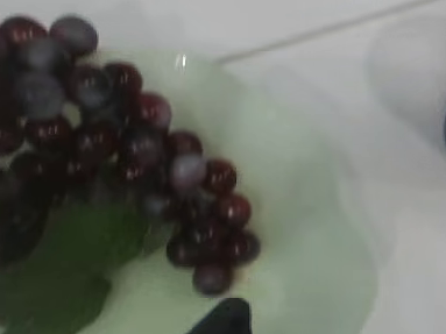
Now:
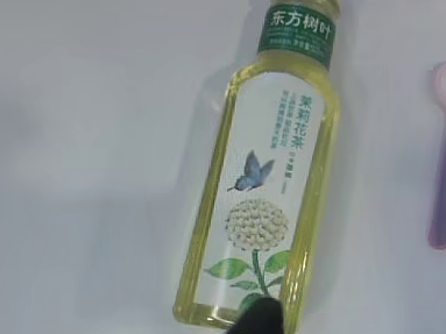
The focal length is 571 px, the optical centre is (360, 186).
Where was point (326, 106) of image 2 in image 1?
out of view
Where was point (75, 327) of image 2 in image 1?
out of view
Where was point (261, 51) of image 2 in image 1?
out of view
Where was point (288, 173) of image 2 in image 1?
out of view
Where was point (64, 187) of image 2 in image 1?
out of view
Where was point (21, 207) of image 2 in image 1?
out of view
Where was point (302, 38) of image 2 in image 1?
out of view
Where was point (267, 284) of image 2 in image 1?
out of view
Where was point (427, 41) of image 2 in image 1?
out of view
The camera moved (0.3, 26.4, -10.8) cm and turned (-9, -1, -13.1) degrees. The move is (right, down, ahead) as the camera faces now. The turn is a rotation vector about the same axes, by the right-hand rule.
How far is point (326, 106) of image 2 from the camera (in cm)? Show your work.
Match in image 1: out of view, so can't triangulate
Depth ≈ 29.2 cm
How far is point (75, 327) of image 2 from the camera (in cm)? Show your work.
Match in image 1: out of view, so can't triangulate
Depth ≈ 30.2 cm
